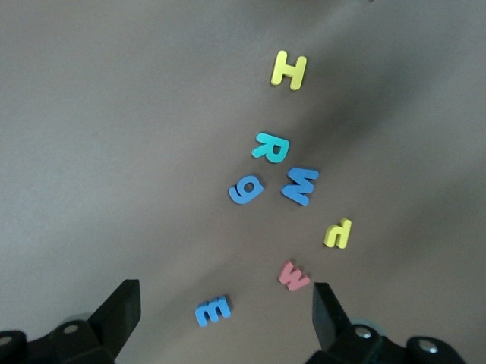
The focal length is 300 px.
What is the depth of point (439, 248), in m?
0.359
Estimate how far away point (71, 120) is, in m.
0.276
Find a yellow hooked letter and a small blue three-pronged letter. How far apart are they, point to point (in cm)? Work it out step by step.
Yellow hooked letter: at (338, 233), depth ≈ 32.9 cm
Small blue three-pronged letter: at (213, 309), depth ≈ 32.6 cm
Gap across the image ≈ 16.4 cm
Depth gap = 32.9 - 32.6 = 0.3 cm
Straight-line distance = √(gap across the image² + depth gap²) = √(16.4² + 0.3²) = 16.4 cm
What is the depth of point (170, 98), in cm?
28.4
